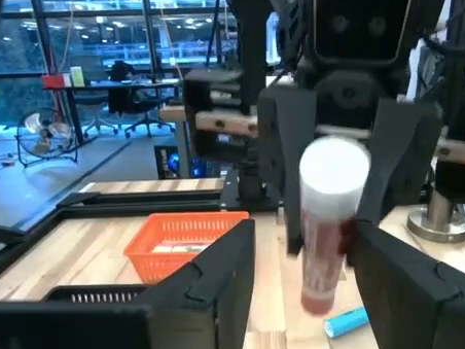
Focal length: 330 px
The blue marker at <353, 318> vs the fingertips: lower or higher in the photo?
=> lower
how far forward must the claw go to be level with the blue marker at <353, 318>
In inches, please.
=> roughly 7.4 inches
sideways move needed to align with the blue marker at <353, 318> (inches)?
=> right 2.9 inches
